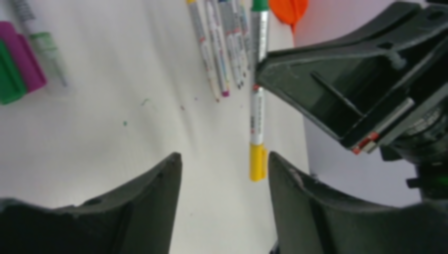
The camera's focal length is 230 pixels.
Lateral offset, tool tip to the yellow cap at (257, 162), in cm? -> right 2.5 cm
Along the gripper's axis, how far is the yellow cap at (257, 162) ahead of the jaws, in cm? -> approx. 1.1 cm
